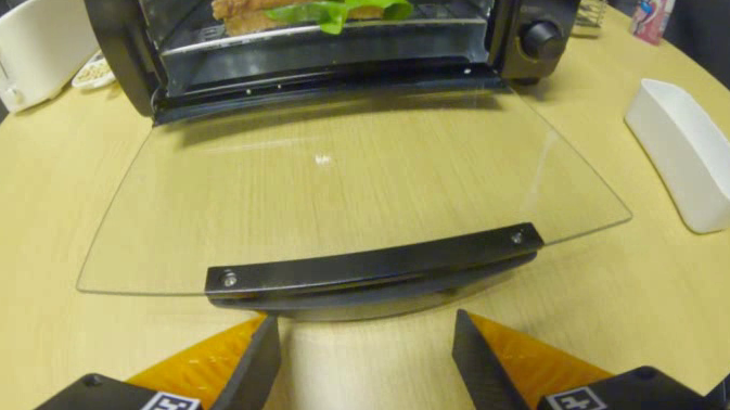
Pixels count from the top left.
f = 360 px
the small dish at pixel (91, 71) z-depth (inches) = 11.7
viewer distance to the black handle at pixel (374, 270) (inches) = 5.3
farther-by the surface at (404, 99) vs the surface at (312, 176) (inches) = 1.8
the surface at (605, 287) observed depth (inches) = 6.5
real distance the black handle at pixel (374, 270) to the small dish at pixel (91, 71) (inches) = 16.5
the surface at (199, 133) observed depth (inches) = 9.3
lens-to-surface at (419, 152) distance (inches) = 8.8
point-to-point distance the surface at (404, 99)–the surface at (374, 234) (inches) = 5.2
